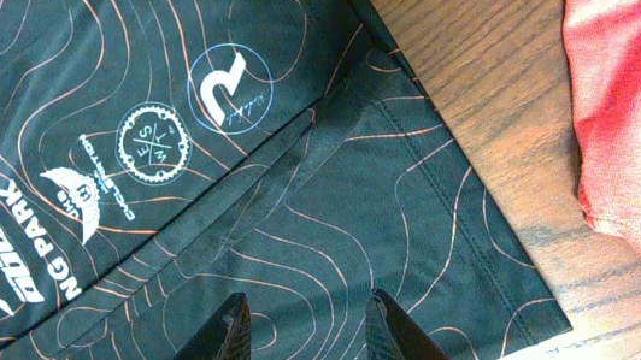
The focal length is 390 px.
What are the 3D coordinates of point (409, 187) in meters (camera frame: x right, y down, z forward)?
(0.042, 0.003, 0.187)

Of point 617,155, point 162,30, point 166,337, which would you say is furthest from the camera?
point 166,337

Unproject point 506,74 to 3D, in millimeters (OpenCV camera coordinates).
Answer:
(81, -46, 173)

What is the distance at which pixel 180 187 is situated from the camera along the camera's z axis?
0.671 feet

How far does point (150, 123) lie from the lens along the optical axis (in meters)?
0.20

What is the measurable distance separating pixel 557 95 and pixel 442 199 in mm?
66

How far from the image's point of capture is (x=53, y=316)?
230 millimetres

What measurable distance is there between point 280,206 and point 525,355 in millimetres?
139

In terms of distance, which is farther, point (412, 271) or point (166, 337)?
point (166, 337)

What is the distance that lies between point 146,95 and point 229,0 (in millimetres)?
65

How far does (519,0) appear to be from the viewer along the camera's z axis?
0.552ft

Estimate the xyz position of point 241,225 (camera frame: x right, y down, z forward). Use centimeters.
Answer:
(-4.1, 2.4, 20.3)

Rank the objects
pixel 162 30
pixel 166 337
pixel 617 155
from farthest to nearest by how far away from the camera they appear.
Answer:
pixel 166 337, pixel 162 30, pixel 617 155

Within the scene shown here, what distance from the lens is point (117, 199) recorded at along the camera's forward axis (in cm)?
21.1

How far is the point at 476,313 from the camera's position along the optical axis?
0.629ft

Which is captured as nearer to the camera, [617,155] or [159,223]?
[617,155]

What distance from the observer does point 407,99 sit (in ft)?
0.59

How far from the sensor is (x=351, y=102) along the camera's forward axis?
0.605ft

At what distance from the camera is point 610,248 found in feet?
0.59

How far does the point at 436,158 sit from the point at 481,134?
22 mm

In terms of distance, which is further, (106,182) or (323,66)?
(106,182)

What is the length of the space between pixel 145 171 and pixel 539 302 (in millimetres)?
207
